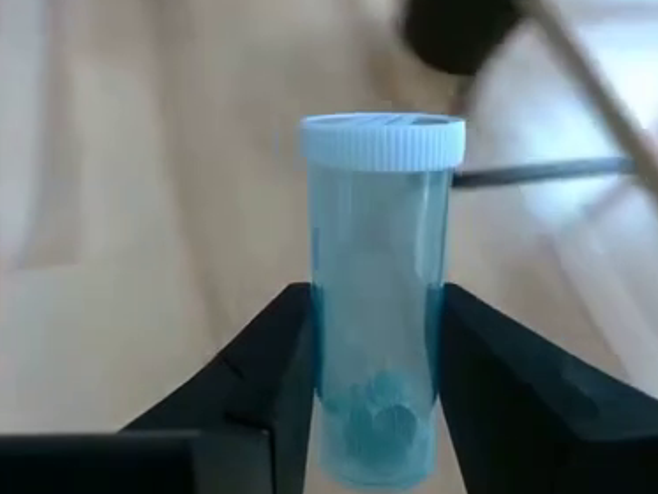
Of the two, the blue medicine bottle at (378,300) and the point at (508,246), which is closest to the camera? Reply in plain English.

The blue medicine bottle at (378,300) is the nearer one.

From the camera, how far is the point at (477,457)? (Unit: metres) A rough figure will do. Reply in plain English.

Estimated at 0.09 meters.

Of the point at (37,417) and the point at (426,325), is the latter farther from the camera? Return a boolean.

false

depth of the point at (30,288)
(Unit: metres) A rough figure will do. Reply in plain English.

About 0.28 meters from the camera.

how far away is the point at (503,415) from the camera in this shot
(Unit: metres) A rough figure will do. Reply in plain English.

0.08 meters from the camera.

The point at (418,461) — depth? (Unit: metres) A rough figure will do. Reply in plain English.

Roughly 0.10 meters from the viewpoint.

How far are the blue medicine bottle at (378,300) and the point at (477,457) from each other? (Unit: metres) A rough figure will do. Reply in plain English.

Just about 0.03 meters.

